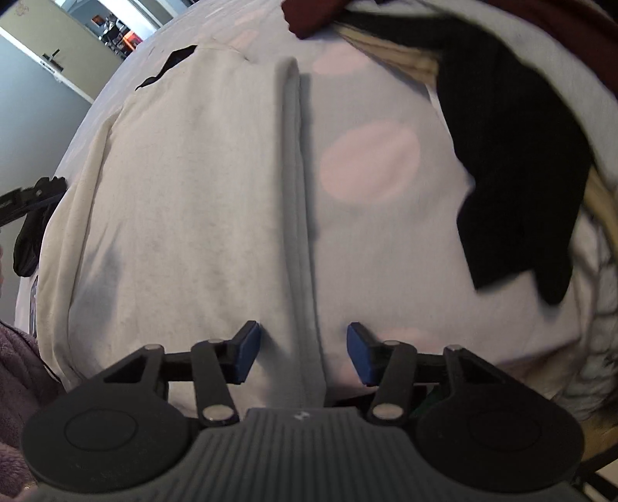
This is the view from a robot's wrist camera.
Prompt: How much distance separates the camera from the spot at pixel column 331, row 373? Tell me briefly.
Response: 0.133 m or so.

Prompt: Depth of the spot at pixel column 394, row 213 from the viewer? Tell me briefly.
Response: Roughly 0.155 m.

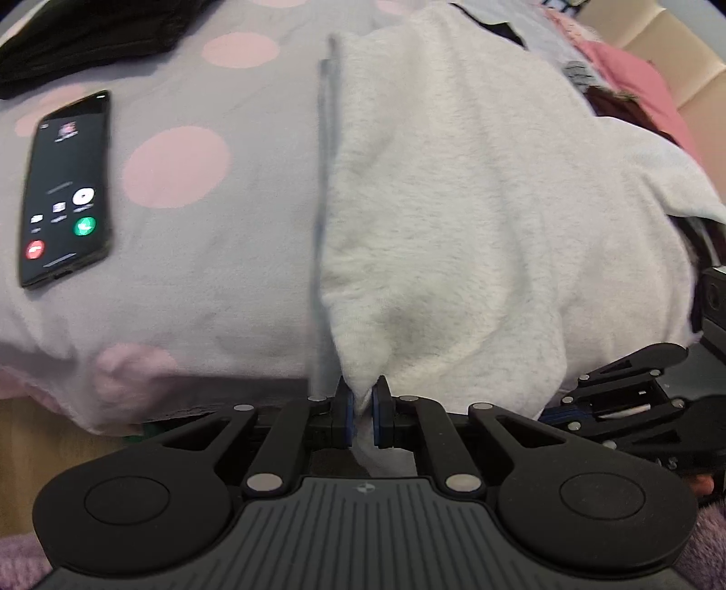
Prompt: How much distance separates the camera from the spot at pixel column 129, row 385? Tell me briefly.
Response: 0.128 m or so.

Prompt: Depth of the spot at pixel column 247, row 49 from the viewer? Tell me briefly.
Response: Roughly 0.204 m.

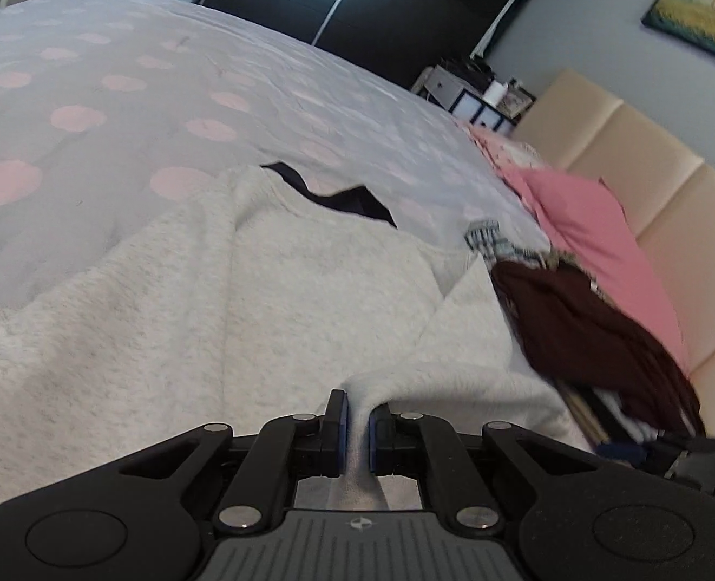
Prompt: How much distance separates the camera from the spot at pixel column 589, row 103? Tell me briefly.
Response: 1.290 m or so.

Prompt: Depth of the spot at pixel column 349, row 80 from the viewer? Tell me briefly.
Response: Roughly 1.080 m.

